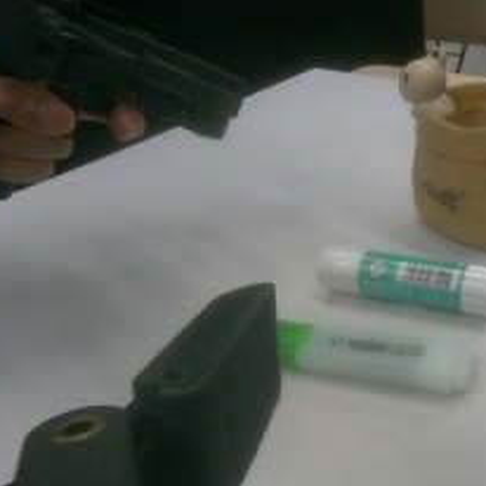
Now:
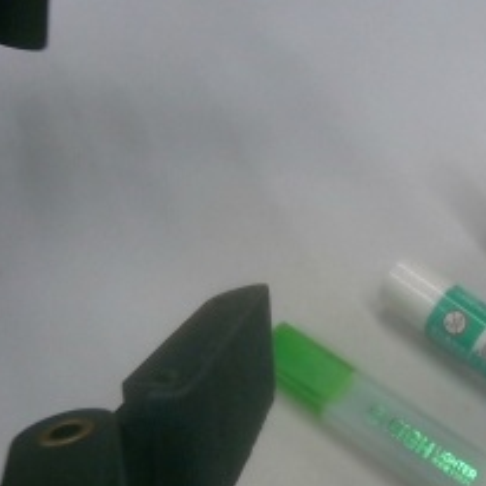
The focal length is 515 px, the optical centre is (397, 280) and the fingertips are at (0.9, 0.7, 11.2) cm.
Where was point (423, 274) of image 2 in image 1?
[344, 251]
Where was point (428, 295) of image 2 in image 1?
[352, 262]
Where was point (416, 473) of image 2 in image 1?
[379, 365]
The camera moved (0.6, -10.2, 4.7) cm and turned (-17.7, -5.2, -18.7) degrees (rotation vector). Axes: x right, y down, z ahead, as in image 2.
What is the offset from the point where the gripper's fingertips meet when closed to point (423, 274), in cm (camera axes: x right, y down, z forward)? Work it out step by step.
Same point in image 1: (344, 251)
Lens distortion: small
Corrected for the turn = (344, 251) rotated by (17.7, 5.2, 18.7) degrees = (428, 77)
Disparity in y = 77 - 274 = -197 px
Pixels from centre = 77 - 280 = -203 px
Depth = (focal length * move down - pixels from centre * move ahead) / disparity = (515 * (-10.2) - (-203) * 4.7) / (-197) = (-5253 - (-954.1)) / (-197) = -4298.9 / (-197) = 21.8 cm
Right of the camera = (x - centre x) * depth / focal length = (423 - 397) * 21.8 / 515 = 1.1 cm
Down from the camera = (y - centre y) * depth / focal length = (274 - 280) * 21.8 / 515 = -0.3 cm
Offset = (right, down, depth) - fingertips = (1.1, -0.3, 21.8) - (0.9, 0.7, 11.2) = (0.2, -1.0, 10.6) cm
Would closing now pinch that exact spot? no
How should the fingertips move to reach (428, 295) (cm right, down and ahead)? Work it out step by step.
Same point in image 1: (352, 262)
Lens distortion: small
Corrected for the turn = (352, 262) rotated by (17.7, 5.2, 18.7) degrees = (433, 92)
Disparity in y = 92 - 295 = -203 px
Pixels from centre = 92 - 280 = -188 px
Depth = (focal length * move down - pixels from centre * move ahead) / disparity = (515 * (-10.2) - (-188) * 4.7) / (-203) = (-5253 - (-883.6)) / (-203) = -4369.4 / (-203) = 21.5 cm
Right of the camera = (x - centre x) * depth / focal length = (428 - 397) * 21.5 / 515 = 1.3 cm
Down from the camera = (y - centre y) * depth / focal length = (295 - 280) * 21.5 / 515 = 0.6 cm
Offset = (right, down, depth) - fingertips = (1.3, 0.6, 21.5) - (0.9, 0.7, 11.2) = (0.4, -0.1, 10.3) cm
Would closing now pinch that exact spot? no
